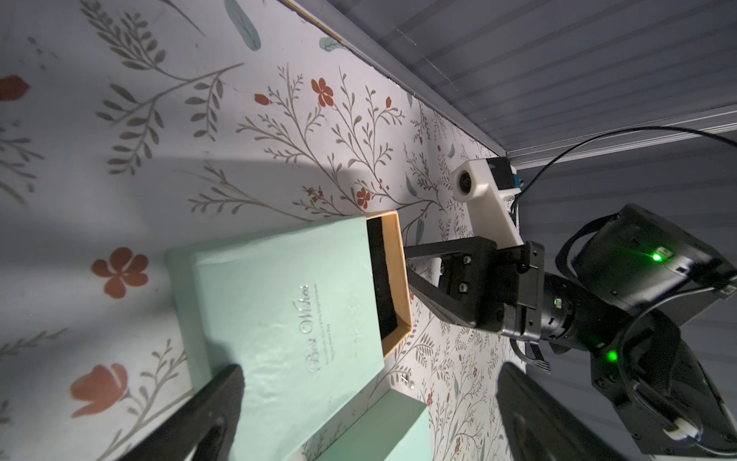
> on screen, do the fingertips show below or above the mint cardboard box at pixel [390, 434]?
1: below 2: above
2
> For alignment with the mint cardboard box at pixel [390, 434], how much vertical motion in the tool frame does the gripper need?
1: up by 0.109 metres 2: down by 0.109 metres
2
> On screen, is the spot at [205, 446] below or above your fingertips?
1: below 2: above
1
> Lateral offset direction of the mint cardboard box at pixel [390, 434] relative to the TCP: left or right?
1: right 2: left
1
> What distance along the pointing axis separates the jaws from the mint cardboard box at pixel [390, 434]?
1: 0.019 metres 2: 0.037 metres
2
